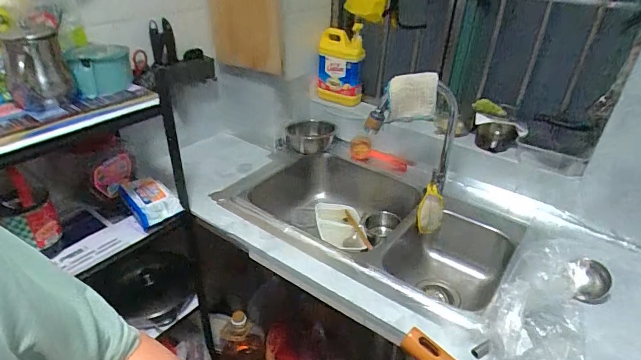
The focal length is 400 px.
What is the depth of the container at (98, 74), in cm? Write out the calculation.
Edges: (64, 58), (130, 58)
Real size across the line of sight ≈ 14.8 cm
Apparent size = 130 − 64 = 66 px
Distance from the camera = focal length × real size / apparent size = 400 × 14.8 / 66 = 89.7 cm
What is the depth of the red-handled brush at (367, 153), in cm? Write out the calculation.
Edges: (349, 148), (408, 163)
Real size across the line of sight ≈ 19.6 cm
Apparent size = √((408 − 349)² + (163 − 148)²) = 61 px
Distance from the camera = focal length × real size / apparent size = 400 × 19.6 / 61 = 128.5 cm
